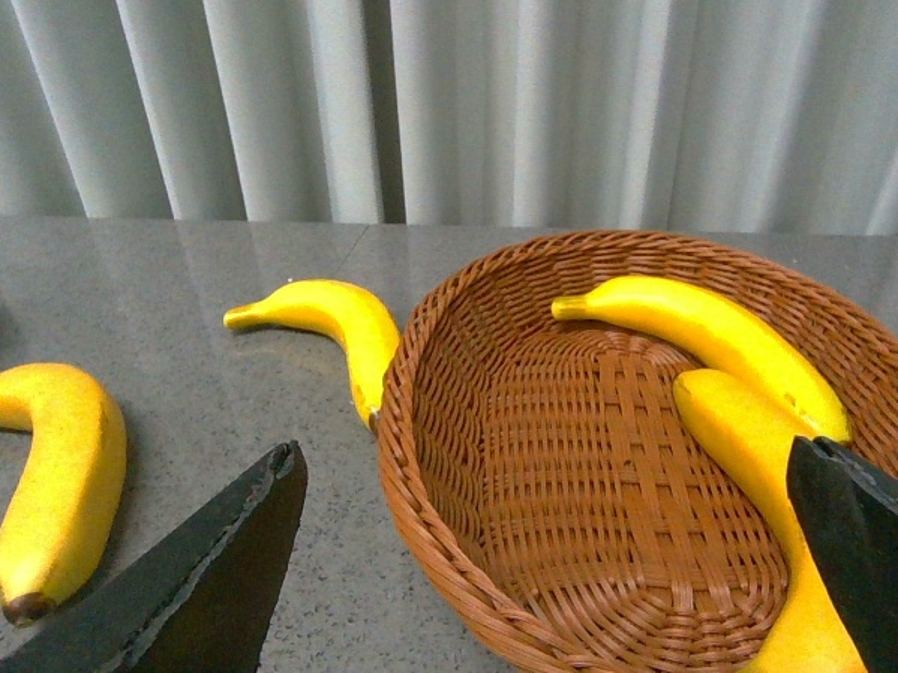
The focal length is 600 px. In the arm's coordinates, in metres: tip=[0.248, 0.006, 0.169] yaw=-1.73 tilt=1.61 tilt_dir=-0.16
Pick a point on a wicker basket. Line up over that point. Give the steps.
Wicker basket: pixel (449, 462)
Spot straight below the gripper: below the picture
Error right in the picture ≈ -0.027 m
Error up in the picture ≈ 0.143 m
Picture right, in the arm's axes = (cos(yaw), sin(yaw)) = (cos(-1.73), sin(-1.73)) = (-0.159, -0.987)
Picture up, in the arm's axes = (-sin(yaw), cos(yaw)) = (0.987, -0.159)
Move = error right × picture right + error up × picture up = -0.027 × (-0.159, -0.987) + 0.143 × (0.987, -0.159) = (0.145, 0.004) m
Target = tip + move = (0.248, 0.006) + (0.145, 0.004) = (0.393, 0.010) m
Length of the move = √(0.145² + 0.004²) = 0.145 m
Lined up before moving (within 0.02 m)? 0.145 ≥ 0.02, so no
